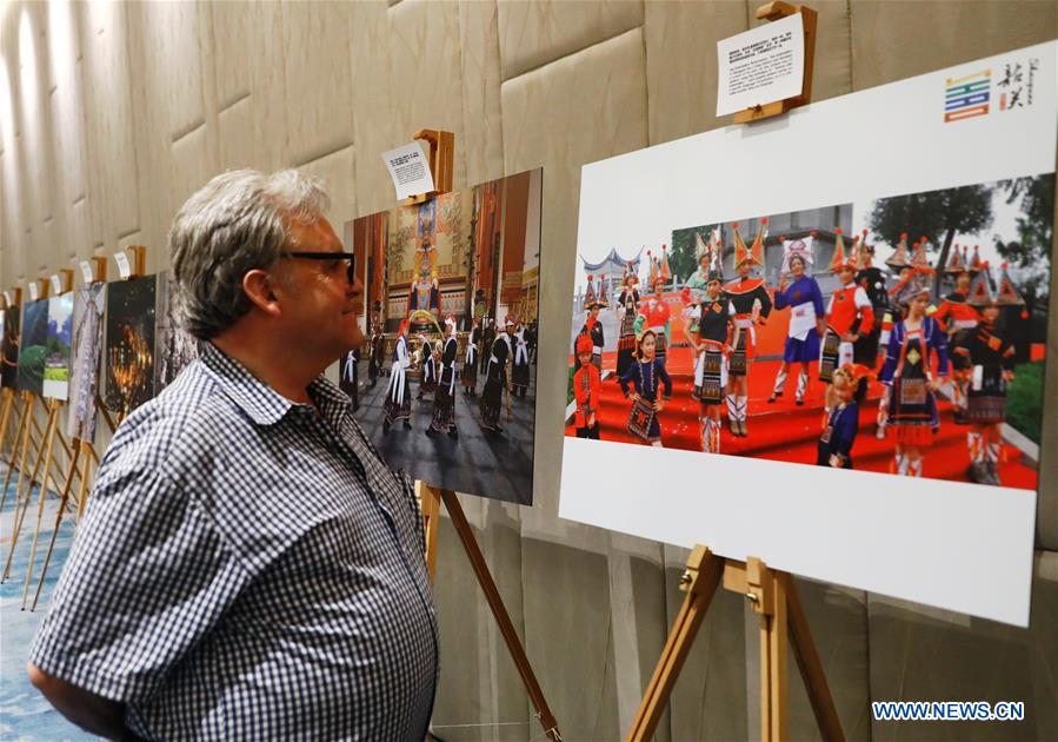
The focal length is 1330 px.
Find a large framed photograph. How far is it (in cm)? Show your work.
Location: (452, 337)
Edges: (450, 488), (454, 191)
Size in the image = √((454 - 450)² + (488 - 191)²) = 297 px
Physical size ≈ 66.7 cm
Depth = focal length · physical size / size in the image = 1330 · 66.7 / 297 = 298.7 cm
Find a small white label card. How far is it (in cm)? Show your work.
Location: (760, 65)
Edges: (717, 105), (803, 27)
Size in the image = √((803 - 717)² + (105 - 27)²) = 116 px
Physical size ≈ 19.9 cm
Depth = focal length · physical size / size in the image = 1330 · 19.9 / 116 = 228.2 cm
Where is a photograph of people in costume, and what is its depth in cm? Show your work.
Location: (827, 335)
Edges: (570, 352), (1046, 317)
Size in the image = √((1046 - 570)² + (352 - 317)²) = 477 px
Physical size ≈ 78.3 cm
Depth = focal length · physical size / size in the image = 1330 · 78.3 / 477 = 218.3 cm
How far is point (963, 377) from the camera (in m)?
2.045
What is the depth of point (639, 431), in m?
2.463
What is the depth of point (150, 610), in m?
1.988
